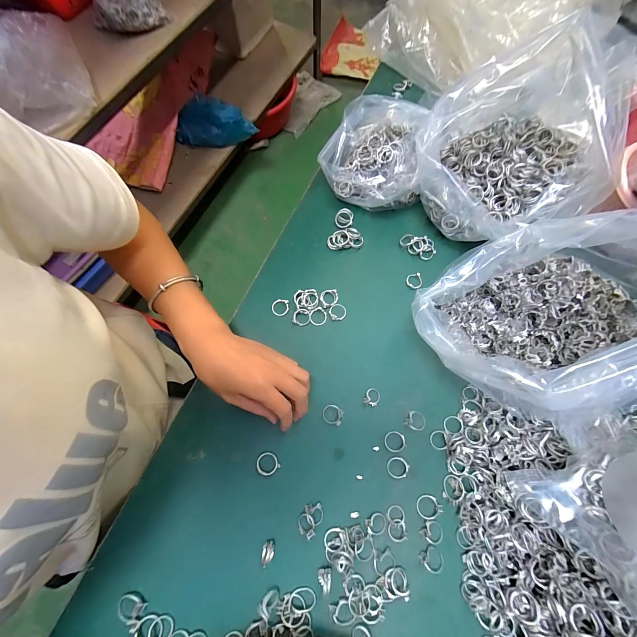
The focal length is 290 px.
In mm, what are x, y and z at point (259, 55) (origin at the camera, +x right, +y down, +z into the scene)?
(-233, -1038, 1140)

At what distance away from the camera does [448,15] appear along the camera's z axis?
1.468ft

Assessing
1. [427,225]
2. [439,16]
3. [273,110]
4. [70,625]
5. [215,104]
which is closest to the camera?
[70,625]

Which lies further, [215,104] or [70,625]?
[215,104]

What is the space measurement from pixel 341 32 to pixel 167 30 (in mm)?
1153

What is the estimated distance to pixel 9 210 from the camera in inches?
6.49

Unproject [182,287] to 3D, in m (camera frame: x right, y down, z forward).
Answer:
(-0.146, -0.033, 0.309)

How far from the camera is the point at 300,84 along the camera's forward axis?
1356 mm

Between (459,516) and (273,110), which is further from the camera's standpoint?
(273,110)

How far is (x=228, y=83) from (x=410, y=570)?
144.9cm

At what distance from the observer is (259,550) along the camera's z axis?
283mm

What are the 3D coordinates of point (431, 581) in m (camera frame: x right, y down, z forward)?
(0.111, 0.258, 0.283)

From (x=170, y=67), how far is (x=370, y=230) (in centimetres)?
113.9

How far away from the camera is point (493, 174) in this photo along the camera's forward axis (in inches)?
14.52

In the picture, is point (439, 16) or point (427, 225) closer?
point (427, 225)

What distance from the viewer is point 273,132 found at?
1237mm

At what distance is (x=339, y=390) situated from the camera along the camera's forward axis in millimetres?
341

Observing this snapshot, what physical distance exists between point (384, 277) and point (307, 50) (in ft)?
4.312

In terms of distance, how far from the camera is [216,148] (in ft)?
3.486

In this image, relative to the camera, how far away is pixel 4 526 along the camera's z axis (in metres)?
0.154

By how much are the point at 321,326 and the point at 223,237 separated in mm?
960

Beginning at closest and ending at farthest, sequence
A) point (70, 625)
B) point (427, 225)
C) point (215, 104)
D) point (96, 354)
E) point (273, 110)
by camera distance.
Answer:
1. point (96, 354)
2. point (70, 625)
3. point (427, 225)
4. point (215, 104)
5. point (273, 110)

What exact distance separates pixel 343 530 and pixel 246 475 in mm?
113
